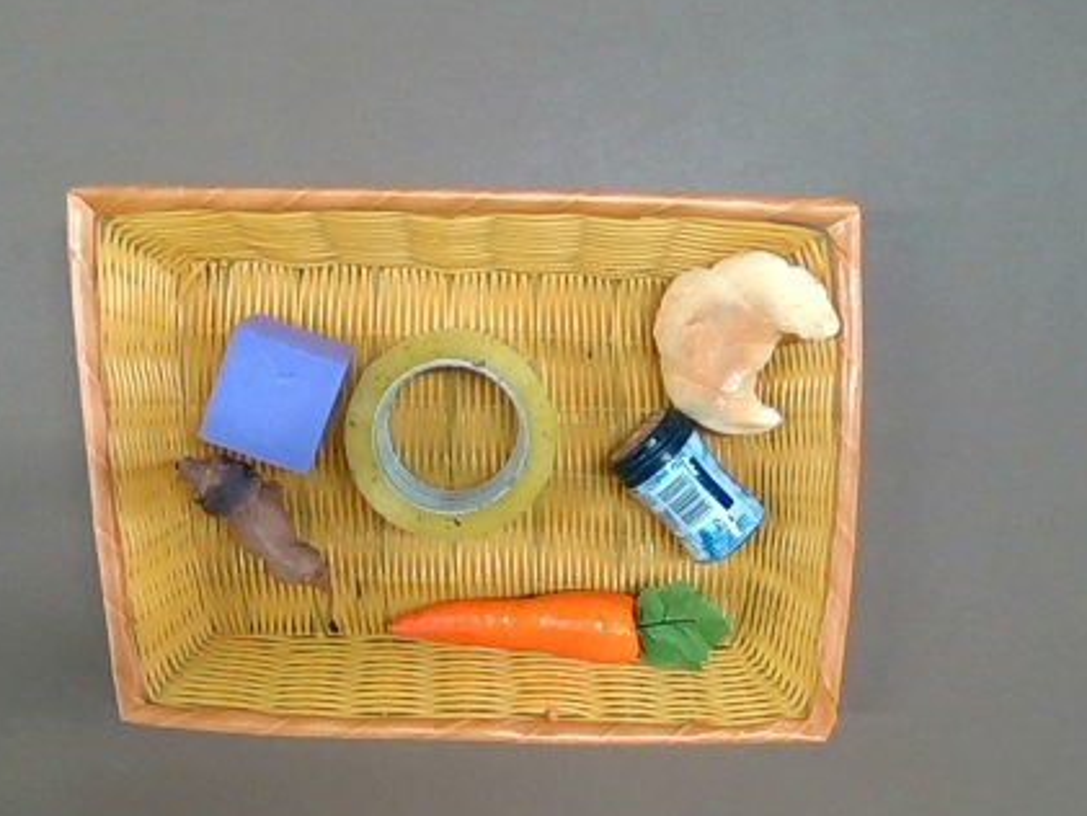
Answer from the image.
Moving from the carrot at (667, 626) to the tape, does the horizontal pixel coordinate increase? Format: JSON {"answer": "no"}
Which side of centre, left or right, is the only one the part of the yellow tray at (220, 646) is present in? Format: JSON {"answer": "left"}
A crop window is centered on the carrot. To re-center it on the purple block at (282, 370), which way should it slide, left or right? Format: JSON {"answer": "left"}
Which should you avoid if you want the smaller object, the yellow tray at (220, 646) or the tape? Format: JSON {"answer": "the yellow tray"}
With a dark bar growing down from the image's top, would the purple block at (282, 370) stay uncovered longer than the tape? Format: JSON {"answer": "no"}
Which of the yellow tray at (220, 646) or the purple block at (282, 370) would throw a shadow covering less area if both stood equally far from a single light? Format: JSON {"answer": "the purple block"}
